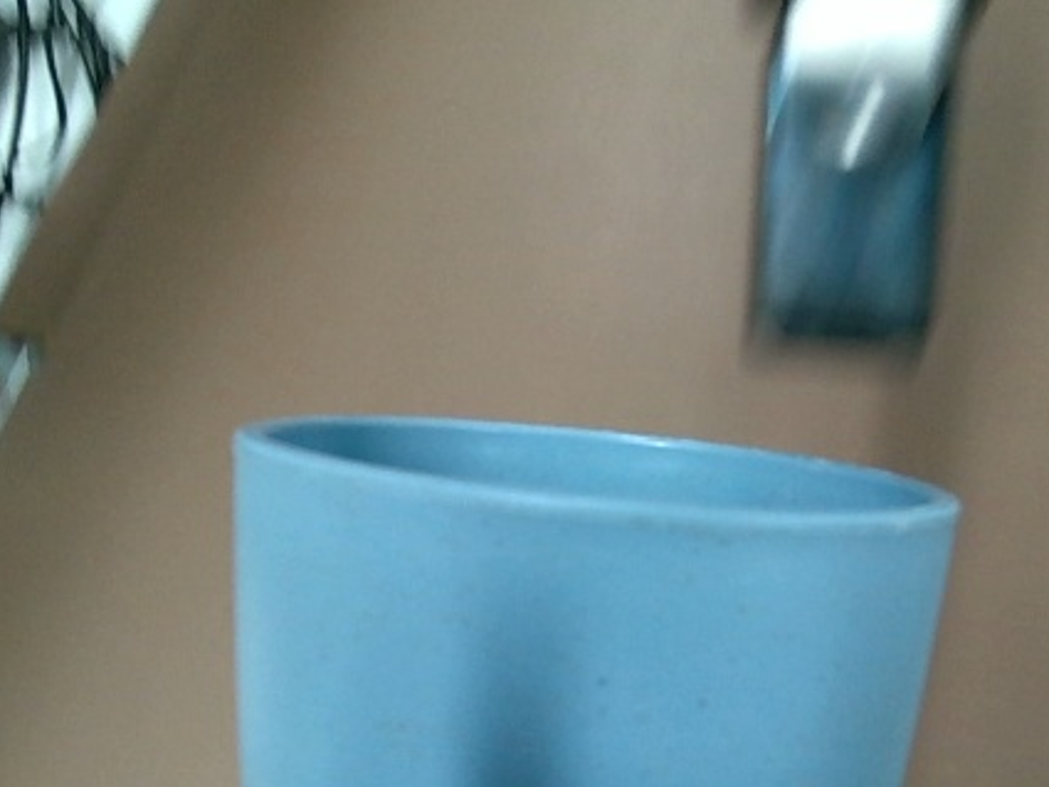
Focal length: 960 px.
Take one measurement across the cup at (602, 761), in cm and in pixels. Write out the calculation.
Real span ≈ 7.0 cm
Edges: (240, 761), (907, 761)
Span in the image = 907 - 240 = 667 px
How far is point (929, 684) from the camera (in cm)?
49.5
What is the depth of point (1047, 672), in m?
0.497
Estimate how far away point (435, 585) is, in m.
0.079
